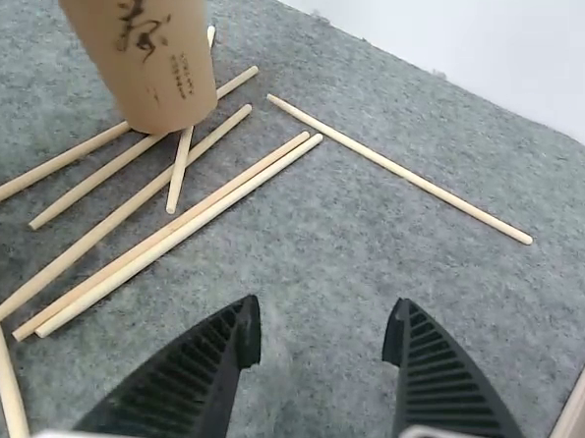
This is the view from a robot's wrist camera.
What's the camera depth reading for point (498,410)?
1. 9 cm
2. 4 cm

1

Find the distance between point (30,262) and the camera.
1. 20 cm
2. 34 cm

1

How far from the camera would you say point (341,275) is?
1. 12 cm
2. 48 cm
3. 24 cm
4. 6 cm

3

Between point (336,147) and point (363,284), which is further from where the shot was taken?
1. point (363,284)
2. point (336,147)

2

Depth of point (501,432) from the viewer?
1. 8 cm
2. 18 cm

1

Say how far point (363,284) is from point (498,410).
1. 11 cm
2. 30 cm
3. 15 cm
4. 21 cm

3

